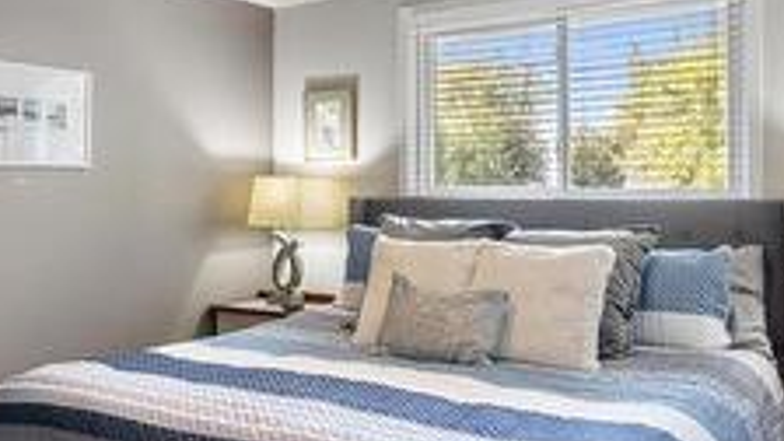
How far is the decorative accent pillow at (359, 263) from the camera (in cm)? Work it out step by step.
Edges: (365, 224), (344, 309)
True size ≈ 38.0 cm
Size in the image = √((365 − 344)² + (309 − 224)²) = 88 px
Focal length ≈ 810 px
Depth = focal length × true size / size in the image = 810 × 38.0 / 88 = 349.8 cm
